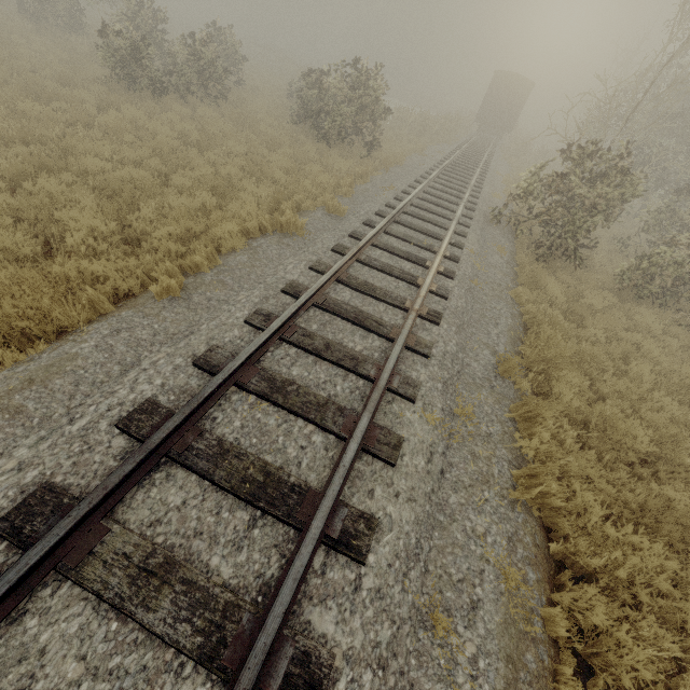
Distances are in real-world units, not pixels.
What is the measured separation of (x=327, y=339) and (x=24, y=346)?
364cm

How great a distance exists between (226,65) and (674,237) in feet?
71.9

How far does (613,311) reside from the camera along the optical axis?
8938 millimetres

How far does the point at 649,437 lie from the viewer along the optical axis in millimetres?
5422

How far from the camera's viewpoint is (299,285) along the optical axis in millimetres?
5602

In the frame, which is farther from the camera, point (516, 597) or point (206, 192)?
point (206, 192)

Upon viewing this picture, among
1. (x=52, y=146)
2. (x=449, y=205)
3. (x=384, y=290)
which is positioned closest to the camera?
(x=384, y=290)

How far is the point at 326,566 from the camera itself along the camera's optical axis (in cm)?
274

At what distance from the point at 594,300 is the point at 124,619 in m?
10.7

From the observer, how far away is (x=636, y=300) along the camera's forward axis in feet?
34.1

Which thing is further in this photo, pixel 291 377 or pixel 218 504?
pixel 291 377

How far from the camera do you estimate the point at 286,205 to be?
324 inches

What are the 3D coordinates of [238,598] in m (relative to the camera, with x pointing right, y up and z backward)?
(-0.74, -1.78, -2.41)

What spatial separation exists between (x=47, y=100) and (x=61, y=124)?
2212mm

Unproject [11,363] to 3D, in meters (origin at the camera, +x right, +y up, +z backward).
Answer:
(-3.60, -0.20, -3.72)

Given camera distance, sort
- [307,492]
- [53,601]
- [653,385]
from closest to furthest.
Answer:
[53,601]
[307,492]
[653,385]

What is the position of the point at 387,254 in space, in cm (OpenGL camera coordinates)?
(92, 195, -748)

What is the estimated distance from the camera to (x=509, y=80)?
28.4m

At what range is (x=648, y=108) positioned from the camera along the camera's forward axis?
17.4m

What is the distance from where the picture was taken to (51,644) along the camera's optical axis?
2.07 meters

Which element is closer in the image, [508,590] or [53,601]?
[53,601]
